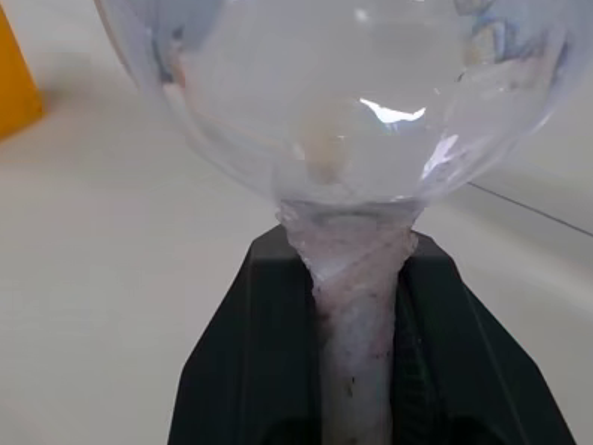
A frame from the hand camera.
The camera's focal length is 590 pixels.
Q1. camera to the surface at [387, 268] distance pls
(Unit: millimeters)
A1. 71 millimeters.

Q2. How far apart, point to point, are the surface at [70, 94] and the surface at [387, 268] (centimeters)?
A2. 25.1 centimeters.

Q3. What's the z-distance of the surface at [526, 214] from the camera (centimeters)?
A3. 19.8 centimeters.

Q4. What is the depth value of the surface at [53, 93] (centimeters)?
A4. 28.4 centimeters.

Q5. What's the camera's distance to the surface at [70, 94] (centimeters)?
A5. 28.1 centimeters.

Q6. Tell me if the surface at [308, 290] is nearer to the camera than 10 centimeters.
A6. Yes.

